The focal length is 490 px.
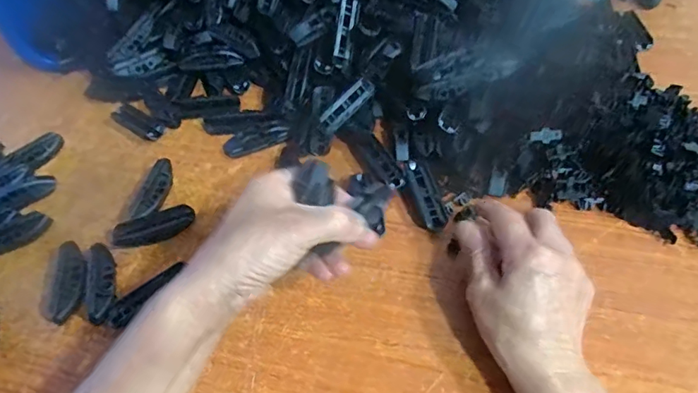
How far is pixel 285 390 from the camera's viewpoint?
0.358 meters

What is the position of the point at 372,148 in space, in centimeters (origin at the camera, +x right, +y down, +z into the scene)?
(2.3, -4.6, 47.2)

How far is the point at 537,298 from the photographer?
0.326 metres

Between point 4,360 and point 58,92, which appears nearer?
point 4,360

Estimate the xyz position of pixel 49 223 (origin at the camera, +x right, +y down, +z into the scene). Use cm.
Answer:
(-27.8, 2.5, 45.4)

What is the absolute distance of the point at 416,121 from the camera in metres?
0.482

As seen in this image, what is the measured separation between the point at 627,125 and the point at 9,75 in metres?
0.693

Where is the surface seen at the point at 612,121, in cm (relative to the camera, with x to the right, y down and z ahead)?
(23.0, -6.6, 43.3)

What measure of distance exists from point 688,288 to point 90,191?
0.535 m

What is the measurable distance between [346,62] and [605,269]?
0.308 meters

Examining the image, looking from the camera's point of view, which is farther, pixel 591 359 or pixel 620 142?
pixel 620 142

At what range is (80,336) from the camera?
39.1cm

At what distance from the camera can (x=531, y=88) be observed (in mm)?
459

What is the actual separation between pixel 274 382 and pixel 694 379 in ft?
0.970

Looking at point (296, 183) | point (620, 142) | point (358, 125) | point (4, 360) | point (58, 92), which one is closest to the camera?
point (296, 183)

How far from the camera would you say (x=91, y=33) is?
577 millimetres

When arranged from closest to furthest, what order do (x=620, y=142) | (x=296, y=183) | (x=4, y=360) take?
(x=296, y=183)
(x=4, y=360)
(x=620, y=142)

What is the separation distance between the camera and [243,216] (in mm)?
325

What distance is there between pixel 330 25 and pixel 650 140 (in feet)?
1.039

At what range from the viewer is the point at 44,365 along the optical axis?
1.256 feet

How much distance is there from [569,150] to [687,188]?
10.2 cm

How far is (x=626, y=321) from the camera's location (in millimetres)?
377

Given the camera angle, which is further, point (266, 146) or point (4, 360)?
point (266, 146)
